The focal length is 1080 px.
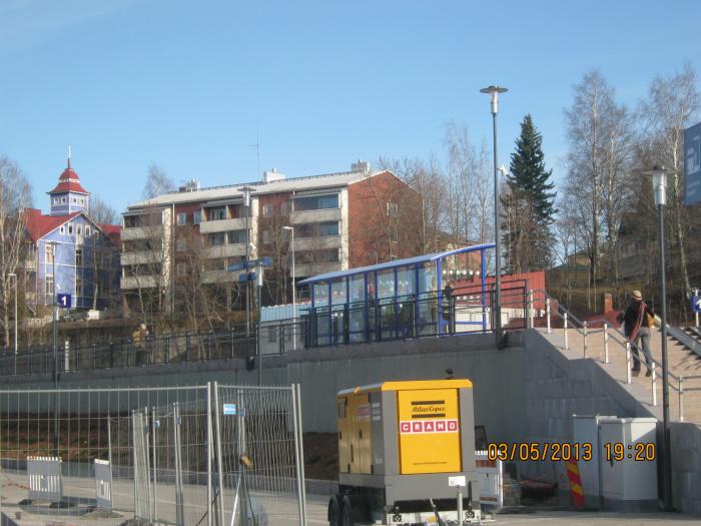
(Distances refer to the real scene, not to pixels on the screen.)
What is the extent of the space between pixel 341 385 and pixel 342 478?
1425 cm

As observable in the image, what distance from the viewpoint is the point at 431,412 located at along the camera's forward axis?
619 inches

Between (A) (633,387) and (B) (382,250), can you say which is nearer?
(A) (633,387)

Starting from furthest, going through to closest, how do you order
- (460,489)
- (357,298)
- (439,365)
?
(357,298) > (439,365) > (460,489)

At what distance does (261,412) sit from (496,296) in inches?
516

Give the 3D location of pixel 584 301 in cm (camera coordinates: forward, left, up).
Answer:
(6706, -1453, -236)

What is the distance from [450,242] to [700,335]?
43.3m

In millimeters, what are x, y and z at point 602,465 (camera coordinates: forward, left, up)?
(19266, -4496, -3611)

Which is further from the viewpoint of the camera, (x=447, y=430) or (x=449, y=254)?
(x=449, y=254)

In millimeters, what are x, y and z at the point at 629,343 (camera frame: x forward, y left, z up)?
(21250, -5491, -1577)

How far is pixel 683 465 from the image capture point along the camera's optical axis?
18281mm

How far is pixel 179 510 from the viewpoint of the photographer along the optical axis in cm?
1505

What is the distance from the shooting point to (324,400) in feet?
106

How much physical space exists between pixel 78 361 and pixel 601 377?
35.6m

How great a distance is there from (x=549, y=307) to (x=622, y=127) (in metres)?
41.3

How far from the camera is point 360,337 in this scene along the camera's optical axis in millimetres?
32156

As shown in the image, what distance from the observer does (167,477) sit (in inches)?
633

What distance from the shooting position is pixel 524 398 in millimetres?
24531

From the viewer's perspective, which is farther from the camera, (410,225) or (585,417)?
(410,225)

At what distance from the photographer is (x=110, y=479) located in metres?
19.2

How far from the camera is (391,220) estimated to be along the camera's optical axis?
2835 inches

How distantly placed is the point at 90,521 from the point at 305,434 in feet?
46.9

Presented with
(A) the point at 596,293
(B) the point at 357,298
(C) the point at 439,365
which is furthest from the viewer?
(A) the point at 596,293
